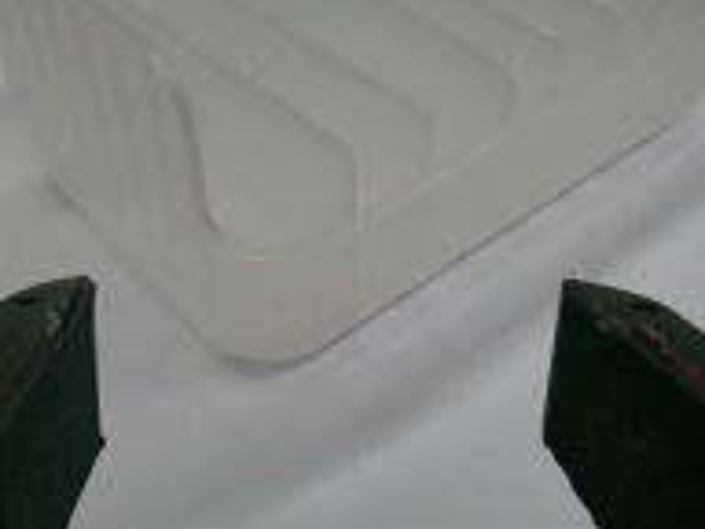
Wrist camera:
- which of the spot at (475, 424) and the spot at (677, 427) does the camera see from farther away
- the spot at (475, 424)
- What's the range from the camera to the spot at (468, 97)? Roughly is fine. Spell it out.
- nine inches
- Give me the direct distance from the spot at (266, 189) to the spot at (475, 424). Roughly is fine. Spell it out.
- four inches
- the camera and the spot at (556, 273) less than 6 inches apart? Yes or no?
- no
